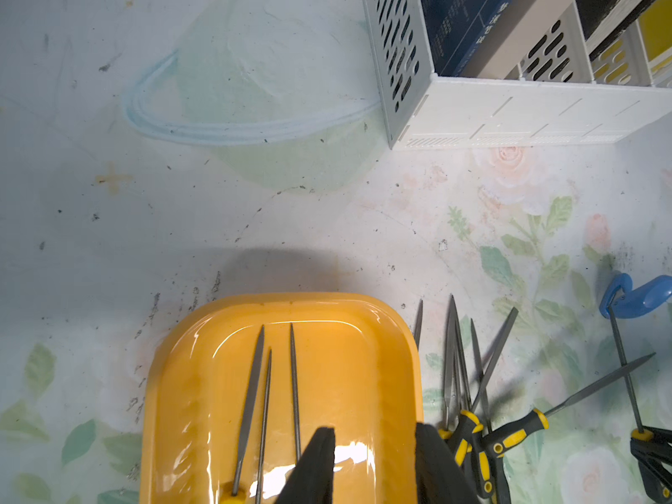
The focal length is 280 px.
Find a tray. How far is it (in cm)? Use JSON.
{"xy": [356, 350], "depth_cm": 25.3}
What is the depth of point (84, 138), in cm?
22.0
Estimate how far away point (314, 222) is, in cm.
26.0
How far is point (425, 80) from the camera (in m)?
0.214
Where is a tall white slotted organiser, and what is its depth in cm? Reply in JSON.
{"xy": [567, 99], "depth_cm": 26.1}
